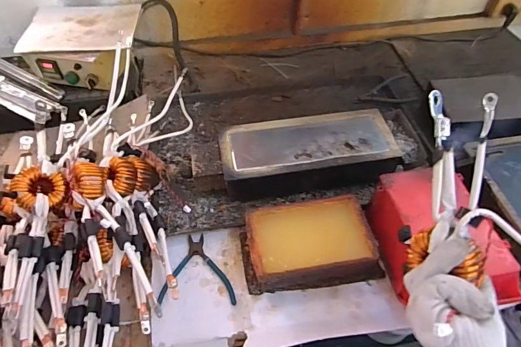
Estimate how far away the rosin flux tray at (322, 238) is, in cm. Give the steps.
Edges: (243, 256), (375, 238)
True size across the line of sight ~ 22.9 cm
Apparent size = sqrt((375 - 243)**2 + (256 - 238)**2) = 133 px
Focal length ~ 370 px
Depth = focal length * true size / apparent size = 370 * 22.9 / 133 = 63.7 cm
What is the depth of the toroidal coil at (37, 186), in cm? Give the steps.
Edges: (9, 188), (66, 188)
True size across the line of sight ~ 9.4 cm
Apparent size = 66 - 9 = 57 px
Depth = focal length * true size / apparent size = 370 * 9.4 / 57 = 61.0 cm
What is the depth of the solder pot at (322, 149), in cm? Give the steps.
Edges: (221, 165), (398, 143)
True size across the line of sight ~ 36.1 cm
Apparent size = sqrt((398 - 221)**2 + (165 - 143)**2) = 178 px
Depth = focal length * true size / apparent size = 370 * 36.1 / 178 = 75.0 cm
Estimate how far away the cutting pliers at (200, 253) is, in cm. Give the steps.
Edges: (157, 298), (236, 298)
True size across the line of sight ~ 13.6 cm
Apparent size = 236 - 157 = 79 px
Depth = focal length * true size / apparent size = 370 * 13.6 / 79 = 63.7 cm
